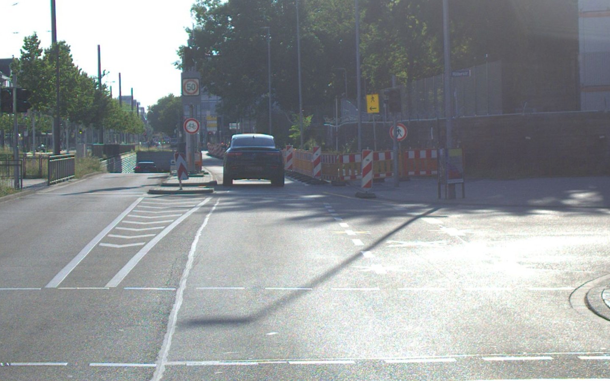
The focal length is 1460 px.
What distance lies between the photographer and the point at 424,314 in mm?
13259

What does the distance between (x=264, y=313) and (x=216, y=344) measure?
188 centimetres

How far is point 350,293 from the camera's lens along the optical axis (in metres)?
14.9

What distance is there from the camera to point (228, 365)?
10.3 m

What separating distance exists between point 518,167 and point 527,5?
2060 cm

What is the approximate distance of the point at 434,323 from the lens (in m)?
12.6

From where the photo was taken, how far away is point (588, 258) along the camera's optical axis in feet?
62.9

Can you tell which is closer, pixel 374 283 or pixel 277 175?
pixel 374 283

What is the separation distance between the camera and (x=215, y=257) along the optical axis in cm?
1894

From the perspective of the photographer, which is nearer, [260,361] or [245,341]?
[260,361]

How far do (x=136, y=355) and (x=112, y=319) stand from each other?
6.69ft

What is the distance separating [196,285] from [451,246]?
6.26 m

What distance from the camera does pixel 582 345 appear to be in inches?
445

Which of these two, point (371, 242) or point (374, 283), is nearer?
point (374, 283)

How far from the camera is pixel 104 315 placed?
12838 mm

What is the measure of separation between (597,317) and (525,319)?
0.78 m

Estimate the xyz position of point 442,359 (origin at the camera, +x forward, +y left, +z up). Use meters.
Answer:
(10.62, -1.00, -1.22)

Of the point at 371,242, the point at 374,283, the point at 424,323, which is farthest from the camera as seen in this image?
the point at 371,242

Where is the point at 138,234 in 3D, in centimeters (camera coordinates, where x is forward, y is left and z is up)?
(2352, 268, -70)

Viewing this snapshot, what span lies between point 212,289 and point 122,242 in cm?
638

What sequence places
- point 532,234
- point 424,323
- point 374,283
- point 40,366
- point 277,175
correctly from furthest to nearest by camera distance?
point 277,175 > point 532,234 > point 374,283 > point 424,323 > point 40,366

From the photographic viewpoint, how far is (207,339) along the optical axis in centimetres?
1140

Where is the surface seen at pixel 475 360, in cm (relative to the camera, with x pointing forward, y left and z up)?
(1049, -122, -121)
